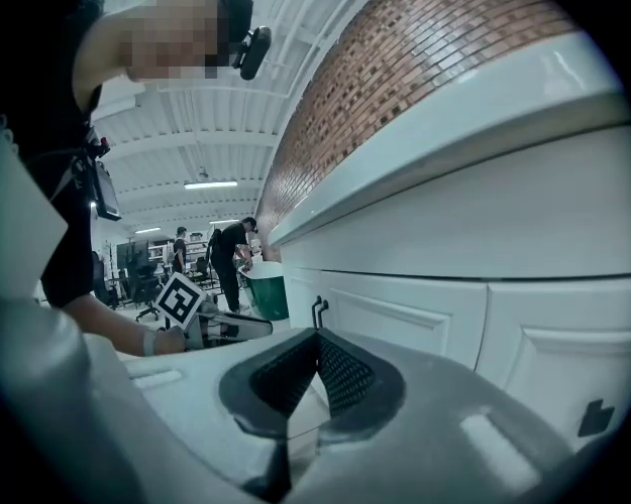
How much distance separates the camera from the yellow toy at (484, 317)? I don't see a yellow toy.
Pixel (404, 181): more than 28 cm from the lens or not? No.
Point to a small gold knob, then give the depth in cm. I can't tell, because I don't see any small gold knob.
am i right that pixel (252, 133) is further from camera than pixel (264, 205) No.
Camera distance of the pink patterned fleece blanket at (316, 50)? There isn't a pink patterned fleece blanket in this view.
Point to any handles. (321, 309)
